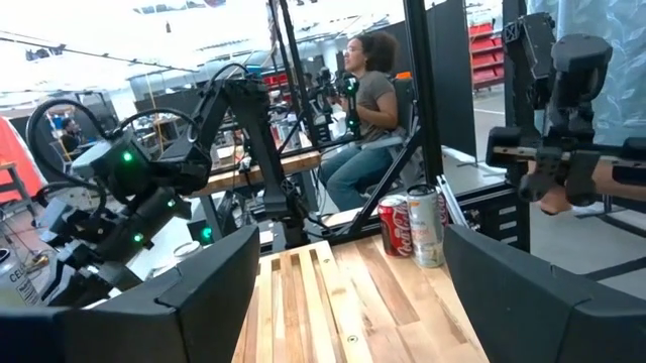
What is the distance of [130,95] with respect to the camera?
4727 mm

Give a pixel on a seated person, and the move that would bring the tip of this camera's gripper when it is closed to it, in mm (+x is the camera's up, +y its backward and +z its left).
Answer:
(365, 111), offset (444, -1795, -228)

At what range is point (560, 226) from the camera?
2.368 metres

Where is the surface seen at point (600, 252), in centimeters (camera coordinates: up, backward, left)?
(-42.7, -202.3, -172.1)

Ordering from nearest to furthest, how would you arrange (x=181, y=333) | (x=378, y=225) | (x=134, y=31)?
1. (x=181, y=333)
2. (x=378, y=225)
3. (x=134, y=31)

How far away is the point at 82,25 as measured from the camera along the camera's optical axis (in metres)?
4.320

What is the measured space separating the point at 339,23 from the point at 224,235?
11.207 feet

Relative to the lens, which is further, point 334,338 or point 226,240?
point 334,338

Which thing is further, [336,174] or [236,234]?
[336,174]

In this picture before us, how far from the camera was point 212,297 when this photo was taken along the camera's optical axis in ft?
0.236

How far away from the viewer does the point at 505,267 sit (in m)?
0.076

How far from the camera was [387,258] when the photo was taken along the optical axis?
709 millimetres

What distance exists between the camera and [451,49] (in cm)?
329.2

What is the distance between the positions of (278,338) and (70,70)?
573.5cm

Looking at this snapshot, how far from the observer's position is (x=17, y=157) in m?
4.726

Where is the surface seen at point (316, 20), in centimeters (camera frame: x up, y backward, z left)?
(214.5, -426.0, 11.2)

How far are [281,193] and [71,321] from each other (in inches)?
27.84

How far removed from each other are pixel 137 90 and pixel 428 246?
5.251m
